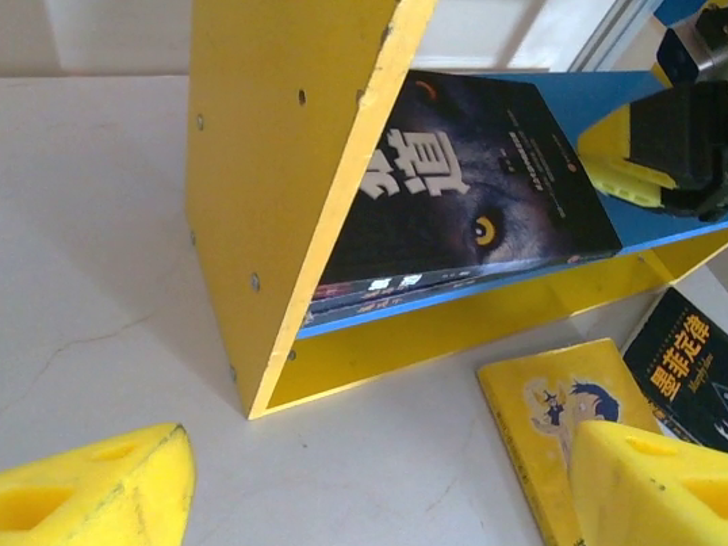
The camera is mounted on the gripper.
* **farthest of pixel (x=407, y=42) and pixel (x=69, y=4):** Pixel (x=69, y=4)
* **measured depth of pixel (x=299, y=378):** 0.411 m
* **excess range of pixel (x=394, y=268) relative to pixel (x=320, y=151):** 0.084 m
* **camera distance difference pixel (x=470, y=203) vs pixel (x=269, y=10):** 0.105 m
